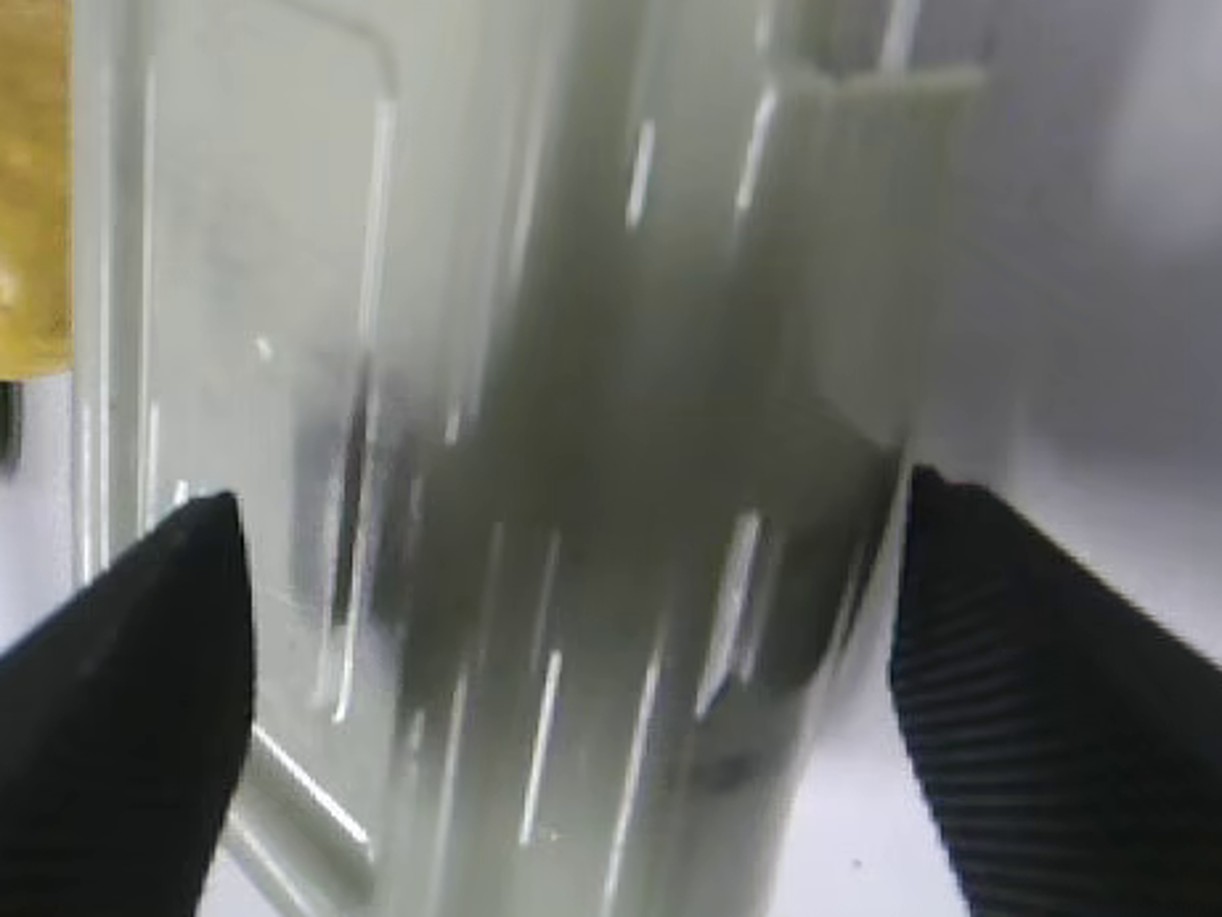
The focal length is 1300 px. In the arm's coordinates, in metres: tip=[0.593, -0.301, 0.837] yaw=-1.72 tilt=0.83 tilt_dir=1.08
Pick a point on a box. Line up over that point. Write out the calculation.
Box: pixel (451, 300)
Where the gripper would land: (576, 577)
Offset right in the picture ≈ 0.000 m
Offset up in the picture ≈ 0.027 m
Picture right, in the arm's axes = (cos(yaw), sin(yaw)) = (cos(-1.72), sin(-1.72)) = (-0.149, -0.989)
Picture up, in the arm's axes = (-sin(yaw), cos(yaw)) = (0.989, -0.149)
Move = offset right × picture right + offset up × picture up = 0.000 × (-0.149, -0.989) + 0.027 × (0.989, -0.149) = (0.027, -0.004) m
Target = tip + move = (0.593, -0.301) + (0.027, -0.004) = (0.620, -0.305) m
Length of the move = √(0.027² + (-0.004)²) = 0.027 m
Lined up before moving (within 0.02 m)? 0.027 ≥ 0.02, so no
